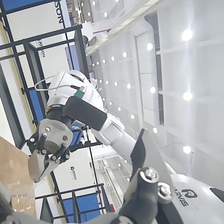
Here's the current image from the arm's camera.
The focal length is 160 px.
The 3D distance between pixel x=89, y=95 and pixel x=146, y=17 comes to 5.96 metres.
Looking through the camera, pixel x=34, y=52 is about 1.06 metres away.
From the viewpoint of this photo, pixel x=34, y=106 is 2.89 metres away.
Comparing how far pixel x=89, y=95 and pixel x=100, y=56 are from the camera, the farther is pixel x=100, y=56.
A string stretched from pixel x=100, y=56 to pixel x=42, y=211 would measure 6.81 metres.
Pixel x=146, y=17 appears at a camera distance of 5.46 metres.
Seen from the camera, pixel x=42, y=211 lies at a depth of 1.36 metres.
